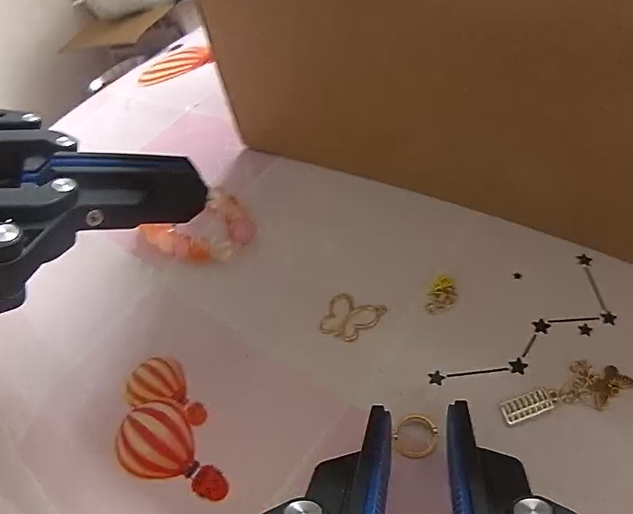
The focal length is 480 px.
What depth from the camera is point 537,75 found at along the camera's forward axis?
0.122m

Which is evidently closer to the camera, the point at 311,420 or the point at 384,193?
the point at 311,420

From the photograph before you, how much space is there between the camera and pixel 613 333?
0.131 meters

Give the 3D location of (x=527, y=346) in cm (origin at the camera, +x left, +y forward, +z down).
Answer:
(-6.7, 13.7, 2.8)

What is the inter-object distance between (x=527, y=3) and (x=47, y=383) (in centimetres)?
22.7

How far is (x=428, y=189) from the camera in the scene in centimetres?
18.9

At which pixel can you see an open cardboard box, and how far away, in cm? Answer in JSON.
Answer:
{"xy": [563, 89], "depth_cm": 12.0}

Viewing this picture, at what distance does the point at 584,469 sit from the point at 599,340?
4.5cm

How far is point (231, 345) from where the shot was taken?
16.8 centimetres

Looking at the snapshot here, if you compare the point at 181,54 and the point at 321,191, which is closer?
the point at 321,191

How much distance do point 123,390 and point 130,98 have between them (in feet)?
0.847

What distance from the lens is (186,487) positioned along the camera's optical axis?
5.39 inches

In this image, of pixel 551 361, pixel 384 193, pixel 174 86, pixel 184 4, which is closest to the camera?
pixel 551 361

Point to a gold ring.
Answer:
[413,433]

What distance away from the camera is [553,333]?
0.138m

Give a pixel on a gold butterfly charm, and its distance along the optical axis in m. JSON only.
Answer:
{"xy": [602, 386], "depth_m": 0.121}

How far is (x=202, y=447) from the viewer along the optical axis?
145 mm

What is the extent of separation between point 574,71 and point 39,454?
0.235 m

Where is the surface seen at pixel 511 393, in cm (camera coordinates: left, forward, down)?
(-5.8, 12.9, 4.1)

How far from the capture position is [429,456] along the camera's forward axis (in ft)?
0.410
